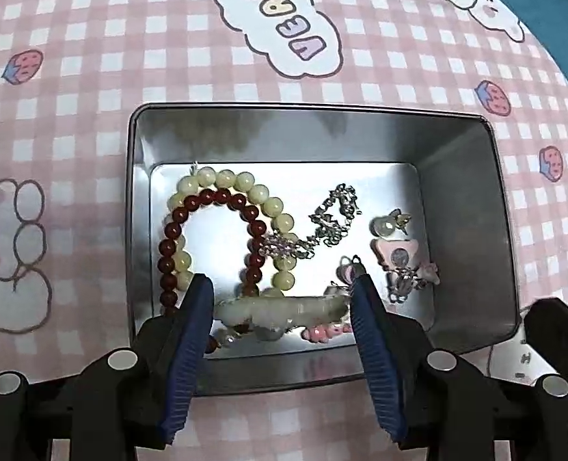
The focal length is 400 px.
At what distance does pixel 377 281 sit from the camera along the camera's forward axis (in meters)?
0.198

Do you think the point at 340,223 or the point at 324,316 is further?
the point at 340,223

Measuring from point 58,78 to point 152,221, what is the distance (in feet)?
0.320

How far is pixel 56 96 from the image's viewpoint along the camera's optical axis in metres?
0.178

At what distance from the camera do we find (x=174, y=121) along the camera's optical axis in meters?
0.134

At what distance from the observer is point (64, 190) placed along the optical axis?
0.173 metres

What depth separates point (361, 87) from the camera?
0.216m

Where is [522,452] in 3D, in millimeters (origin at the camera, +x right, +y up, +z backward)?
(49, -48, -63)

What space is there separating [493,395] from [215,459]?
0.478 feet

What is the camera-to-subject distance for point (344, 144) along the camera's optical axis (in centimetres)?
17.4

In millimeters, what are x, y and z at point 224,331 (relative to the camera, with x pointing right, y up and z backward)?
(-27, -47, -178)

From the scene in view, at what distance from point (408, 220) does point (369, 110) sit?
0.087 meters

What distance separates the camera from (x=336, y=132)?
0.158 m

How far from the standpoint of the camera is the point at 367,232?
0.201 m

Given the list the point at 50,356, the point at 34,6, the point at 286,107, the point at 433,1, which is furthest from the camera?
the point at 433,1

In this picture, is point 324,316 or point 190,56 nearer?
point 324,316

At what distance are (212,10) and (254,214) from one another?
124 millimetres

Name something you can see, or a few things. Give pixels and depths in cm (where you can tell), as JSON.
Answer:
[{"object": "metal tin", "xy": [489, 214], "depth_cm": 15.5}, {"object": "pale green jade pendant", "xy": [281, 310]}, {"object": "silver chain", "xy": [320, 221]}, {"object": "pink checked round table", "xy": [86, 78], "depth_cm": 18.3}]
